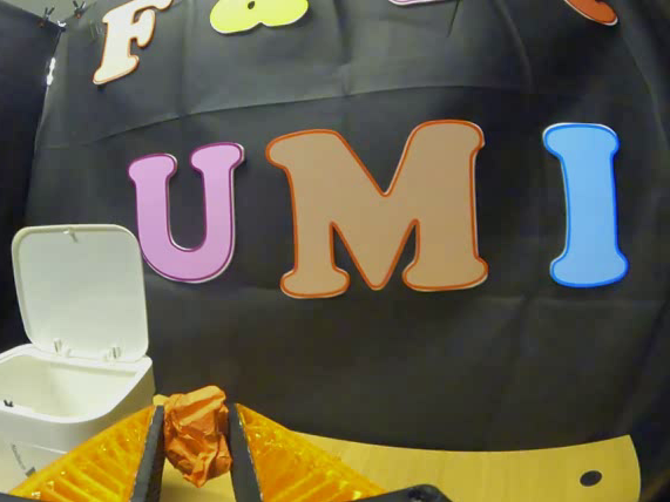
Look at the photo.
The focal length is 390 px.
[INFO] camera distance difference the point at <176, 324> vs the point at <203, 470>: 0.615 m
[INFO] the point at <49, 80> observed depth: 0.854 m
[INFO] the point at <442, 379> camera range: 0.610 m
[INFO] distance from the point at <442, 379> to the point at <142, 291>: 0.499 m
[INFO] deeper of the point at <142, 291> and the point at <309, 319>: the point at <309, 319>
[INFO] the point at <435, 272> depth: 0.596 m
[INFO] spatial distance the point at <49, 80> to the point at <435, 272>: 1.216 m
